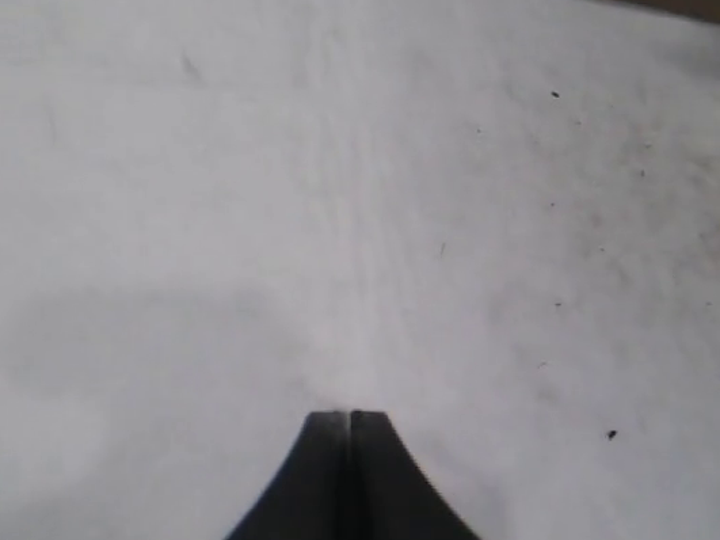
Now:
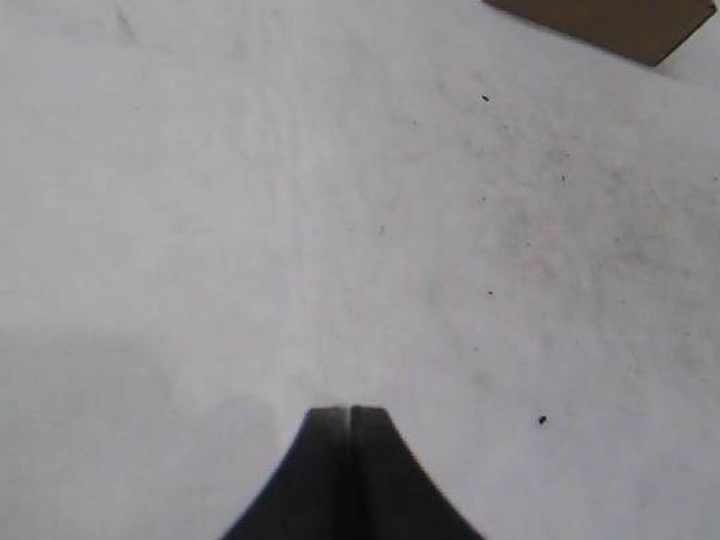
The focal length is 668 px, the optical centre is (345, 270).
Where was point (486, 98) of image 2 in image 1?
[556, 94]
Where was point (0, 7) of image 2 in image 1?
[77, 63]
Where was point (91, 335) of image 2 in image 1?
[166, 373]
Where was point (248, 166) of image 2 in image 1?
[309, 194]
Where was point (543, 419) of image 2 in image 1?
[612, 434]
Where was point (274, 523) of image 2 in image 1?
on the gripper
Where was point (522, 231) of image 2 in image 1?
[594, 235]
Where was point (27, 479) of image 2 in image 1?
[114, 509]
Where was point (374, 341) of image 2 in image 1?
[434, 362]
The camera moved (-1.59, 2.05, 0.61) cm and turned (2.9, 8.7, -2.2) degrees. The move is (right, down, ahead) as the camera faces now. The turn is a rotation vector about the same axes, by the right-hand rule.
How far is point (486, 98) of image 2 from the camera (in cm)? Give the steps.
Same point in image 1: (556, 94)
Lens distortion: small
With the camera's turn undone = (556, 94) rotated by (-2.9, -8.7, 2.2) degrees = (453, 141)
Shift in y = 141 − 98 = 43 px
Pixels from centre = 141 − 270 = -129 px
Depth = (focal length × move down − pixels from centre × move ahead) / shift = (668 × 2.05 − (-129) × 0.61) / 43 = (1369.4 − (-78.69)) / 43 = 1448.09 / 43 = 33.7 cm
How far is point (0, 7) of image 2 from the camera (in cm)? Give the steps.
Same point in image 1: (77, 63)
Lens distortion: small
With the camera's turn undone = (77, 63) rotated by (-2.9, -8.7, 2.2) degrees = (-36, 73)
Shift in y = 73 − 7 = 66 px
Pixels from centre = 73 − 270 = -197 px
Depth = (focal length × move down − pixels from centre × move ahead) / shift = (668 × 2.05 − (-197) × 0.61) / 66 = (1369.4 − (-120.17)) / 66 = 1489.57 / 66 = 22.6 cm
